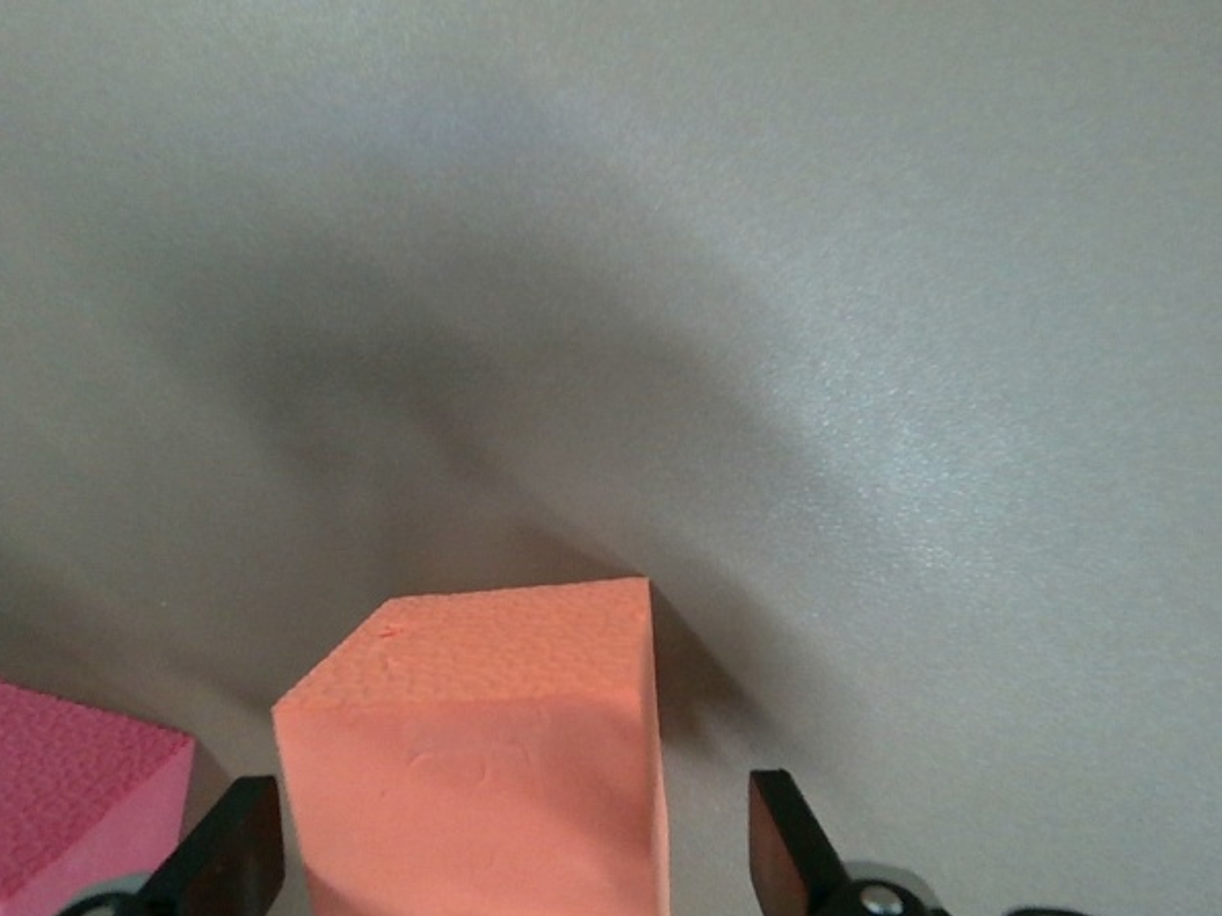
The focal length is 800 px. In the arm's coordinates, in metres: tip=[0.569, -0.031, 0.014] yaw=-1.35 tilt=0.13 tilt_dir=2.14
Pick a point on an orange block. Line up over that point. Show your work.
Orange block: pixel (471, 748)
Going straight down, the gripper lands at: (517, 785)
Error right in the image: about 0.001 m
Error up in the image: about 0.029 m
Image right, in the arm's axes = (cos(yaw), sin(yaw)) = (cos(-1.35), sin(-1.35)) = (0.219, -0.976)
Image up, in the arm's axes = (-sin(yaw), cos(yaw)) = (0.976, 0.219)
Move = error right * image right + error up * image up = 0.001 * (0.219, -0.976) + 0.029 * (0.976, 0.219) = (0.029, 0.005) m
New position = tip + move = (0.569, -0.031) + (0.029, 0.005) = (0.598, -0.026) m
Distance to move = sqrt(0.029^2 + 0.005^2) = 0.029 m
Lined up already (within 0.02 m)? 0.029 >= 0.02, so no
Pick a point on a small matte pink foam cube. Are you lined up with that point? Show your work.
Small matte pink foam cube: pixel (42, 795)
Going straight down, the gripper lands at: (517, 785)
Error right in the image: about -0.098 m
Error up in the image: about -0.002 m
Image right, in the arm's axes = (cos(yaw), sin(yaw)) = (cos(-1.35), sin(-1.35)) = (0.219, -0.976)
Image up, in the arm's axes = (-sin(yaw), cos(yaw)) = (0.976, 0.219)
Move = error right * image right + error up * image up = -0.098 * (0.219, -0.976) + (-0.002) * (0.976, 0.219) = (-0.023, 0.095) m
New position = tip + move = (0.569, -0.031) + (-0.023, 0.095) = (0.546, 0.064) m
Distance to move = sqrt((-0.023)^2 + 0.095^2) = 0.098 m
Lined up (within 0.02 m)? 0.098 >= 0.02, so no
